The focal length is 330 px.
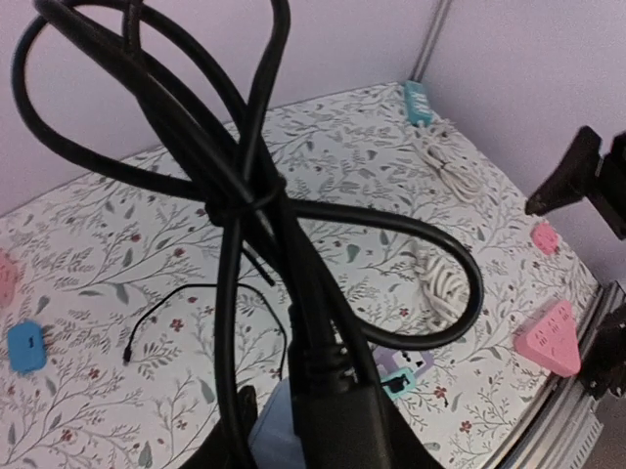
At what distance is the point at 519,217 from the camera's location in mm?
591

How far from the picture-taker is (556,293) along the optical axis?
49.6cm

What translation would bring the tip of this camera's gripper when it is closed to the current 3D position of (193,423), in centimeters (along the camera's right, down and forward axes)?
(-13.1, 16.7, 22.6)

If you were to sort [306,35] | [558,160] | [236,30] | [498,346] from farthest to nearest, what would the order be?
[558,160]
[306,35]
[236,30]
[498,346]

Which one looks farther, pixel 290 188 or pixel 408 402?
pixel 290 188

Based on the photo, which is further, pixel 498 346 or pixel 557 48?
pixel 557 48

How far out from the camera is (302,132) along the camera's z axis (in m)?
0.620

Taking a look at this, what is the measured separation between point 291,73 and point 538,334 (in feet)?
2.090

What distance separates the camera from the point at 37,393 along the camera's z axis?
0.289 m

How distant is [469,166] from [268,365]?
0.565 meters

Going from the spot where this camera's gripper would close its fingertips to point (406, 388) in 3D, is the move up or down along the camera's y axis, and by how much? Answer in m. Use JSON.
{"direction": "down", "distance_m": 0.112}

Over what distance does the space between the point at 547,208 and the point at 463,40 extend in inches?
26.54

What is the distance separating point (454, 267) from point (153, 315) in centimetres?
44.5

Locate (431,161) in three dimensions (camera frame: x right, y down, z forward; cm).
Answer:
(24.1, -13.4, 61.7)

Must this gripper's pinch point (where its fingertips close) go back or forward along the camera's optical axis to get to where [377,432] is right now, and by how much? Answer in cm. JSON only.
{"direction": "back", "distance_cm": 4.1}

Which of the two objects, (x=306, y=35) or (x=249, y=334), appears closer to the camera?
(x=249, y=334)

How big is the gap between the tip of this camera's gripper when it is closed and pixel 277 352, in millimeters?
308

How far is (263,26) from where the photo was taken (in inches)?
19.23

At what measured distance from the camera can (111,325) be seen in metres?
0.363

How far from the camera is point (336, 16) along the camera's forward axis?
546 millimetres

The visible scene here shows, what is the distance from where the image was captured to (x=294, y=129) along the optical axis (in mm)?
623

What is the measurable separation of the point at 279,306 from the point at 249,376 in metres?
0.099

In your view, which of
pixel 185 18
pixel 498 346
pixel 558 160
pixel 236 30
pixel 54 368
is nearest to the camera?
pixel 54 368

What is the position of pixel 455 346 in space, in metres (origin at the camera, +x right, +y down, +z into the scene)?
(0.205, 0.163, 0.419)

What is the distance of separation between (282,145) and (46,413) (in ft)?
1.851

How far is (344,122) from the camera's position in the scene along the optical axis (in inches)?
25.96

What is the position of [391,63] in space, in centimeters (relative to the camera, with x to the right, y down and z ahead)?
(20.6, -41.3, 74.4)
